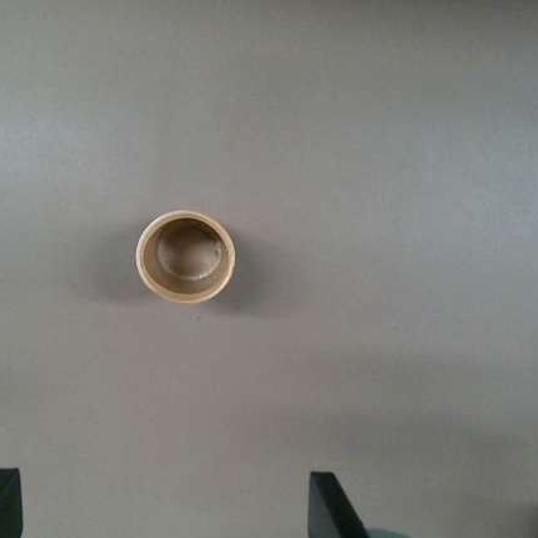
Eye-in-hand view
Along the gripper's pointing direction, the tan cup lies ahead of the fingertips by 37.0cm.
